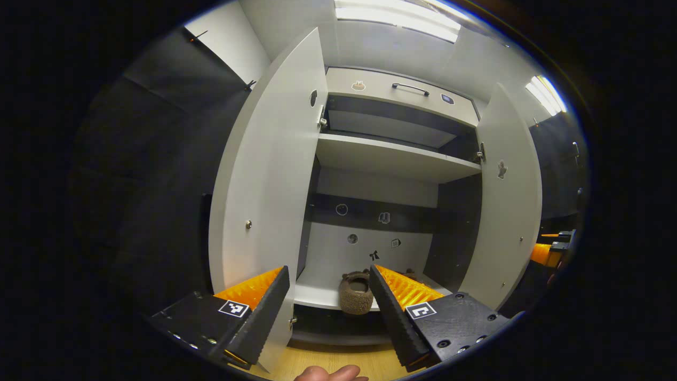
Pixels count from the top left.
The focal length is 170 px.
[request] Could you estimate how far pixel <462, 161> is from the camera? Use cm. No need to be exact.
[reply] In this image, the depth of pixel <462, 161> is roughly 37 centimeters.
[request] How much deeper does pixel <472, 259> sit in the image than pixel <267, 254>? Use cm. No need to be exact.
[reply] How much farther pixel <472, 259> is than pixel <267, 254> from the camera: 17 centimeters.
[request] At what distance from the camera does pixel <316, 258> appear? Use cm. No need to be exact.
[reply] The distance between the camera and pixel <316, 258> comes out to 57 centimeters.
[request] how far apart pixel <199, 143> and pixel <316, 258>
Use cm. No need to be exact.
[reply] The 3D distance between pixel <199, 143> and pixel <316, 258> comes to 71 centimeters.
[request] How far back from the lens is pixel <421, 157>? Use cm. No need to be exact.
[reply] The z-distance from the camera to pixel <421, 157> is 39 centimeters.
